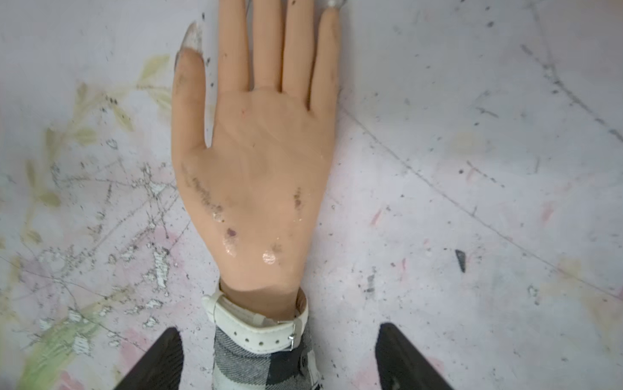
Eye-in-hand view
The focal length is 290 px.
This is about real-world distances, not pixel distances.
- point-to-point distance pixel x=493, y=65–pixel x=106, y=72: 24.7 cm.
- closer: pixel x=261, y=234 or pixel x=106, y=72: Pixel x=261, y=234.
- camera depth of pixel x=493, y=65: 14.9 cm.
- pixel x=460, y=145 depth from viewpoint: 16.1 cm.
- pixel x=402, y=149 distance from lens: 16.7 cm.
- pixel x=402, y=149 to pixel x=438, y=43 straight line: 5.2 cm.
